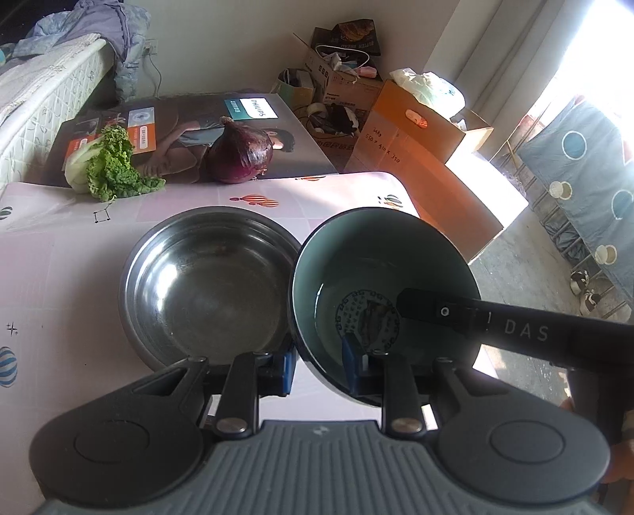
(1) Compute the depth of the steel basin at (206, 285) in camera coordinates. Give it in centimetres.
Solution: 26.2
(2) For this image, determine the depth of the bowl at (380, 277). Give it in centimetres.
Solution: 19.0
(3) From the camera, how far is the red onion at (239, 152)? Give it in centimetres.
Solution: 37.3
(4) I'd like the distance from the camera to the lettuce at (106, 166). Give it in centimetres.
Solution: 29.3
(5) Let me know the depth of the spot at pixel (402, 137). Give it in centimetres.
Solution: 81.2
(6) What distance separates the spot at pixel (412, 150) from the camera? Give it in centimetres.
Solution: 80.8
